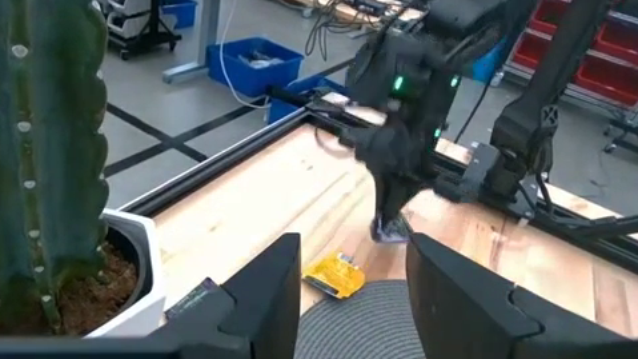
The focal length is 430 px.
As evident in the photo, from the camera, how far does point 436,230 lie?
635mm

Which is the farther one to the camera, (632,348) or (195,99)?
(195,99)

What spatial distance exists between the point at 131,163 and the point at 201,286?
172.5 centimetres

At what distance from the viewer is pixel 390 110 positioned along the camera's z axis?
18.18 inches

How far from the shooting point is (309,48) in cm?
357.1

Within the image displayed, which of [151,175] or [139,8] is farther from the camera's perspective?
[139,8]

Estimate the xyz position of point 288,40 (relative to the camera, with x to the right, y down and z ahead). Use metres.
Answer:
(-0.258, -1.170, 3.639)

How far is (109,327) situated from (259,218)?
0.330 metres

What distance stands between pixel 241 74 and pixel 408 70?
250.3cm

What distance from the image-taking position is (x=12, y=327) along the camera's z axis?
24.8 cm

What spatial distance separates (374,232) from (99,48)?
0.439 metres

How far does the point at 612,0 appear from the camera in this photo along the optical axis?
533 millimetres

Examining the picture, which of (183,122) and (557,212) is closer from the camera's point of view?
(557,212)

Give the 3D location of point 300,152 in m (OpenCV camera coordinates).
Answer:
(-0.031, -0.045, 0.731)

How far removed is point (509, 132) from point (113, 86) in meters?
2.512

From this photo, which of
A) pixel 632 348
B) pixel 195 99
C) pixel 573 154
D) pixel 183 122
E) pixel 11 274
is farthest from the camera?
pixel 573 154

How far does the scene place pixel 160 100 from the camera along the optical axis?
2.570 metres

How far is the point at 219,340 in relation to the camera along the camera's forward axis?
5.7 cm

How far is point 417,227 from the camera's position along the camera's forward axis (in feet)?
2.069

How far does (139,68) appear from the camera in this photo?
2.859 m

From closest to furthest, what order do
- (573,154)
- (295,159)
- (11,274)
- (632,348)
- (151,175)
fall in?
(632,348)
(11,274)
(295,159)
(151,175)
(573,154)

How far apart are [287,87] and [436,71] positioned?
2310 mm

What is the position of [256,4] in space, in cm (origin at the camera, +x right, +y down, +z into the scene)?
(-63.2, -176.3, 434.4)
